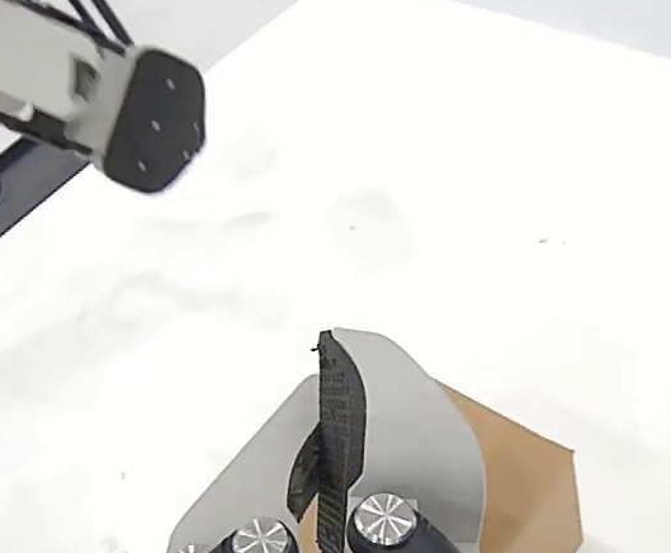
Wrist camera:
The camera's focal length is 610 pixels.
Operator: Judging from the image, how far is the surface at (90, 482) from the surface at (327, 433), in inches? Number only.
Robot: 10.4
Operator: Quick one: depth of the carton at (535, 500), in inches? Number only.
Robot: 6.5
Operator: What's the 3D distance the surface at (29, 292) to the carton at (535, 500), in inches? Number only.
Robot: 16.8
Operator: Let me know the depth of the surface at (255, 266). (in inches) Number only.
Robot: 15.1
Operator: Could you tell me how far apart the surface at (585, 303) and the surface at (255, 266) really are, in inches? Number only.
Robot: 7.8
